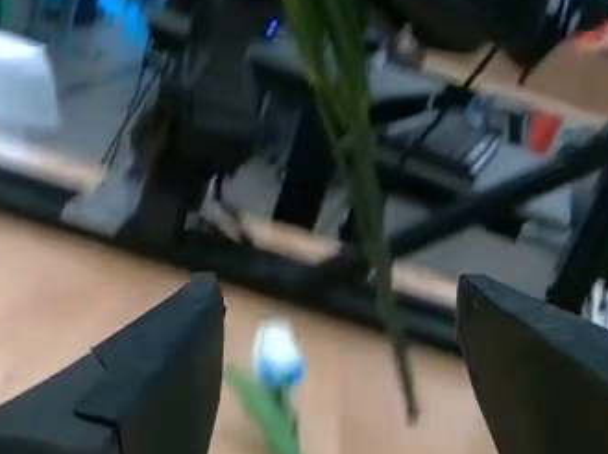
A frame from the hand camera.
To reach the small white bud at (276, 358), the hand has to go left.
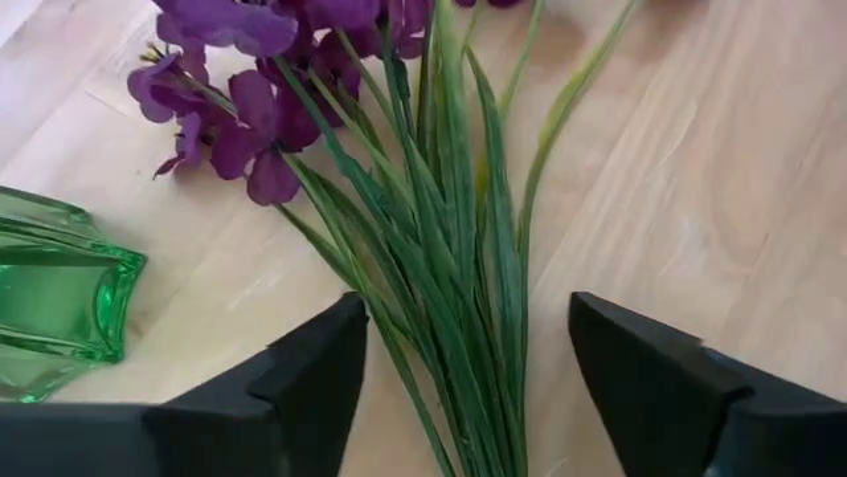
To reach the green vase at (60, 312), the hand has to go left.
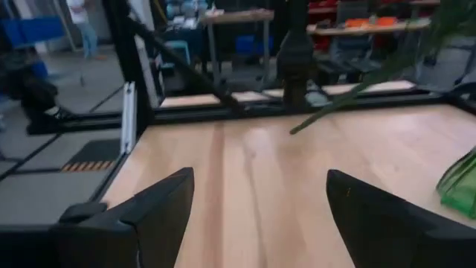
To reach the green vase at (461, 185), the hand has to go right.
